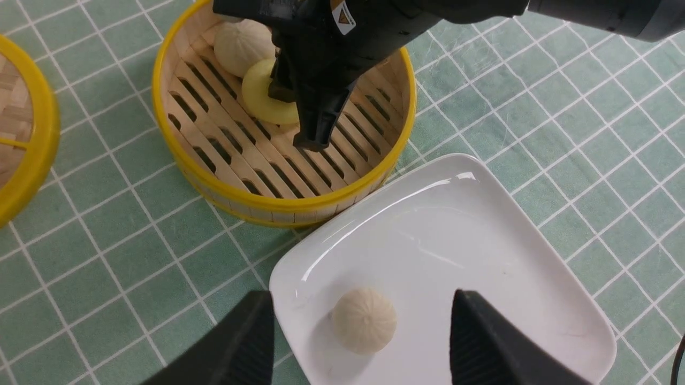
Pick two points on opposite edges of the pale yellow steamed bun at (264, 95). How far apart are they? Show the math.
Real size ~ 5.6 cm
Endpoints: (251, 67), (278, 124)
Size in the image = sqrt((278 - 251)**2 + (124 - 67)**2) = 63 px
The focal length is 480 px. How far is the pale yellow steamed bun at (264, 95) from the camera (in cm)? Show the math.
Depth = focal length * real size / size in the image = 480 * 5.6 / 63 = 42.7 cm
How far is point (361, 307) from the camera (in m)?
0.38
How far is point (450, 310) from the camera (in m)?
0.42
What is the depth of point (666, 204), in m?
0.49
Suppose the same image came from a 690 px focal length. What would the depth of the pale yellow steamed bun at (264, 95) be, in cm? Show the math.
Depth = focal length * real size / size in the image = 690 * 5.6 / 63 = 61.3 cm
